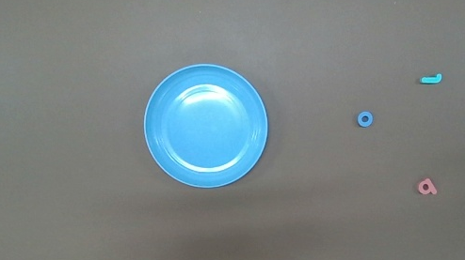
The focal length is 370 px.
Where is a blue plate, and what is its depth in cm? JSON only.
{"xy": [206, 123], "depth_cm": 60.1}
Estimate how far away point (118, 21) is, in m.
0.578
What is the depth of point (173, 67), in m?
0.591
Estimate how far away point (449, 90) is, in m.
0.599
